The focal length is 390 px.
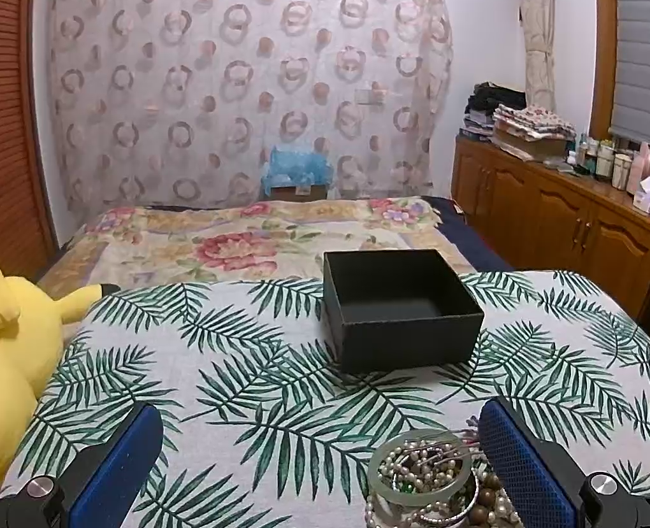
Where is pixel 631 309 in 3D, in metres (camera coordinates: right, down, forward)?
(1.106, 0.139, 1.092)

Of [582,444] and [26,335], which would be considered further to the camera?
[26,335]

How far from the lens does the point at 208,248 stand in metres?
1.244

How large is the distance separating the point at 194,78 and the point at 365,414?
2070 mm

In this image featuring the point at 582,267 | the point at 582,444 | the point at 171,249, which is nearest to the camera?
the point at 582,444

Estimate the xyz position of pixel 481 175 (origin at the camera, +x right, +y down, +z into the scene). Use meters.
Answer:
(0.881, -0.511, 2.061)

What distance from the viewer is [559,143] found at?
162.7 cm

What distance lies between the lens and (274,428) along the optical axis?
279 mm

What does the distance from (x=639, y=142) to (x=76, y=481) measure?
215.1cm

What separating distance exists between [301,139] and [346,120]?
0.918ft

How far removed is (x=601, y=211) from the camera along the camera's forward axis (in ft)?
4.037

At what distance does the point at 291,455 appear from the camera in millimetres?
258

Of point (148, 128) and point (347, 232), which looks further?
point (148, 128)

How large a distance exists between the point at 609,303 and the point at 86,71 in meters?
2.402

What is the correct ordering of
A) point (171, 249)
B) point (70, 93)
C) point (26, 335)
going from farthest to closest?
point (70, 93)
point (171, 249)
point (26, 335)

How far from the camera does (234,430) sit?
276mm

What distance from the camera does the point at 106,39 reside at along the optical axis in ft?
5.393

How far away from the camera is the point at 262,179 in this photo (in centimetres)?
219.1

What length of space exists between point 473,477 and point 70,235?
99.35 inches

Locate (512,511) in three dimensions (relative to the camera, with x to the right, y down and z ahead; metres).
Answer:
(0.125, 0.161, 0.199)

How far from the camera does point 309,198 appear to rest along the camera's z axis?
80.64 inches

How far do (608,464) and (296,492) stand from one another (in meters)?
0.256

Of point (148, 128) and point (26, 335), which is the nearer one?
point (26, 335)
